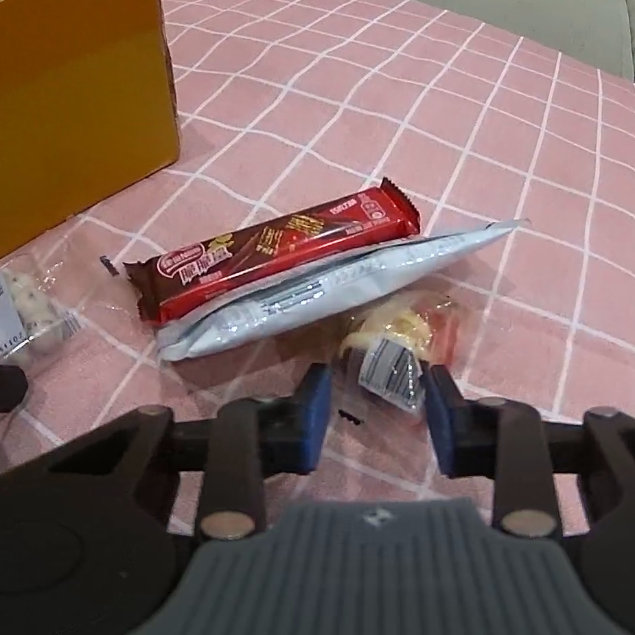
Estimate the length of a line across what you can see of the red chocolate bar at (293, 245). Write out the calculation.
True span ≈ 12.5 cm
Opposite edges: (138, 297), (415, 206)
Span in the image = sqrt((415 - 138)^2 + (297 - 206)^2) = 292 px
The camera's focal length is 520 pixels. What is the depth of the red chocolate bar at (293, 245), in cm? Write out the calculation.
Distance = focal length * true span / span in the image = 520 * 12.5 / 292 = 22.3 cm
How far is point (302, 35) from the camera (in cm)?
36.0
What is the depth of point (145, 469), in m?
0.068
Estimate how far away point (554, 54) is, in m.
0.416
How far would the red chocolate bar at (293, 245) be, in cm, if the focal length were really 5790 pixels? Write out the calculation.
Distance = focal length * true span / span in the image = 5790 * 12.5 / 292 = 247.9 cm
